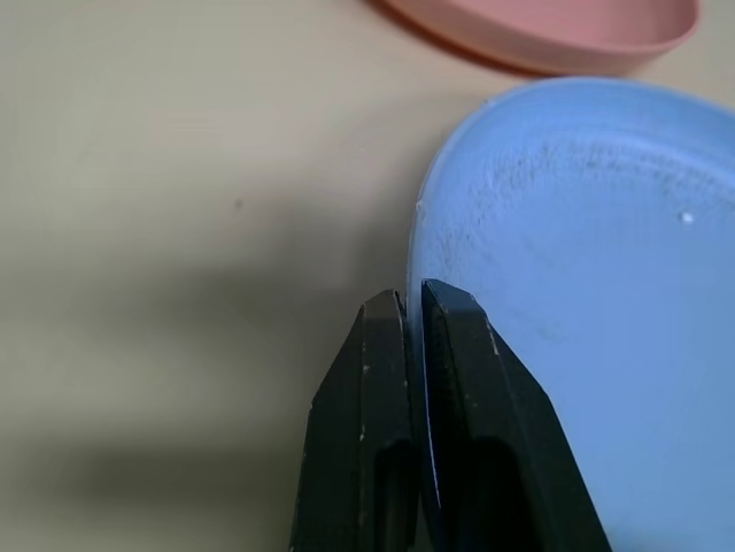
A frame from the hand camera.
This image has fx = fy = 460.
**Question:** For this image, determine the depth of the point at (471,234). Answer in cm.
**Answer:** 12.8 centimeters

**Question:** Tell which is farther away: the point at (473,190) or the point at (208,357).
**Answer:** the point at (473,190)

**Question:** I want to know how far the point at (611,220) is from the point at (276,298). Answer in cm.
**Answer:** 11.1 centimeters

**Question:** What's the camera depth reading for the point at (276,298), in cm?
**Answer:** 11.6 centimeters

